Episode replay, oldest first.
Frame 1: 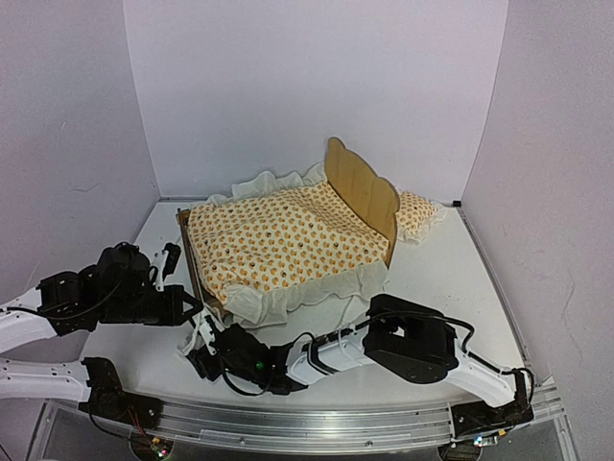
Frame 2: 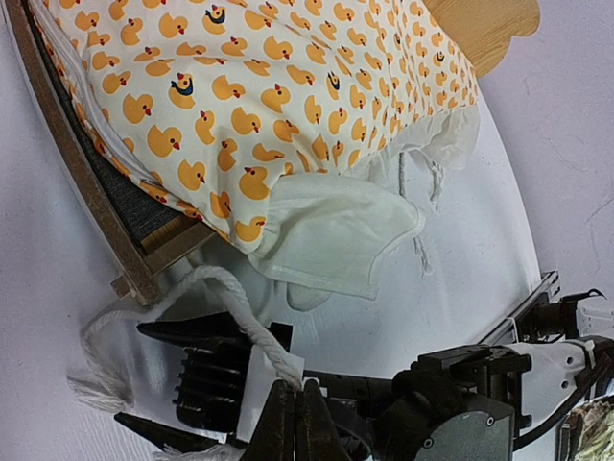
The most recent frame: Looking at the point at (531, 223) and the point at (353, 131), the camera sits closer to the point at (353, 131).
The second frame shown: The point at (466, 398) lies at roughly 13.0 centimeters from the camera.
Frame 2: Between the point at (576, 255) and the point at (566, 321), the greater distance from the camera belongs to the point at (576, 255).
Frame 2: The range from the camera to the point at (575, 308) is 41.1 centimeters.
